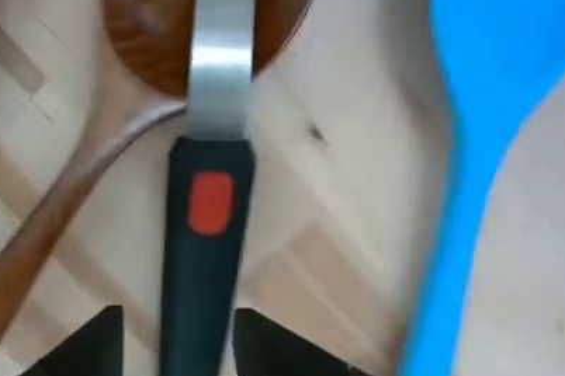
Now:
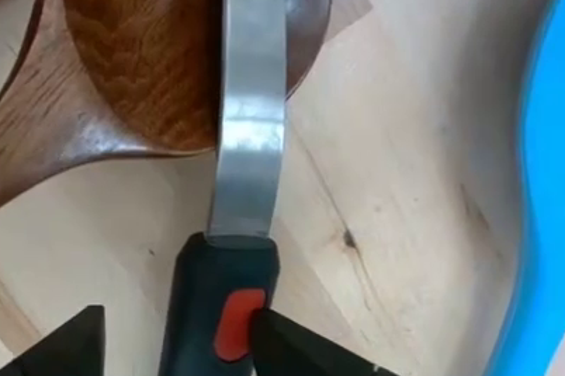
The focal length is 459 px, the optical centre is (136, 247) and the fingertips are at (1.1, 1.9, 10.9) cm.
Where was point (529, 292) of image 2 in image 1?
[460, 152]
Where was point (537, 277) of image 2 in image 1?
[465, 138]
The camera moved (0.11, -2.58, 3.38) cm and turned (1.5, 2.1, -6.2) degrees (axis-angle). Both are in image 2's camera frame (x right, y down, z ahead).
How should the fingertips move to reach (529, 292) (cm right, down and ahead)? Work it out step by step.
In image 1: (460, 152)
Lens distortion: small
Corrected for the turn = (460, 152) rotated by (-1.5, -2.1, 6.2) degrees = (442, 200)
Parallax in y = 200 − 292 = -92 px
Pixels from centre = 200 − 247 = -47 px
Depth = (focal length × move down − pixels from centre × move ahead) ÷ parallax = (459 × (-2.58) − (-47) × 3.38) ÷ (-92) = (-1184.22 − (-158.86)) ÷ (-92) = -1025.36 ÷ (-92) = 11.1 cm
Right of the camera = (x − centre x) × depth ÷ focal length = (529 − 136) × 11.1 ÷ 459 = 9.5 cm
Down from the camera = (y − centre y) × depth ÷ focal length = (292 − 247) × 11.1 ÷ 459 = 1.1 cm
Offset = (right, down, depth) − fingertips = (9.5, 1.1, 11.1) − (1.1, 1.9, 10.9) = (8.4, -0.8, 0.2) cm
Is that point where the fingertips would close? no
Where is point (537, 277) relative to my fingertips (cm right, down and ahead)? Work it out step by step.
In image 1: (465, 138)
Lens distortion: small
Corrected for the turn = (465, 138) rotated by (-1.5, -2.1, 6.2) degrees = (448, 187)
Parallax in y = 187 − 277 = -90 px
Pixels from centre = 187 − 247 = -60 px
Depth = (focal length × move down − pixels from centre × move ahead) ÷ parallax = (459 × (-2.58) − (-60) × 3.38) ÷ (-90) = (-1184.22 − (-202.8)) ÷ (-90) = -981.42 ÷ (-90) = 10.9 cm
Right of the camera = (x − centre x) × depth ÷ focal length = (537 − 136) × 10.9 ÷ 459 = 9.5 cm
Down from the camera = (y − centre y) × depth ÷ focal length = (277 − 247) × 10.9 ÷ 459 = 0.7 cm
Offset = (right, down, depth) − fingertips = (9.5, 0.7, 10.9) − (1.1, 1.9, 10.9) = (8.4, -1.2, 0.0) cm
Is that point where the fingertips would close? no
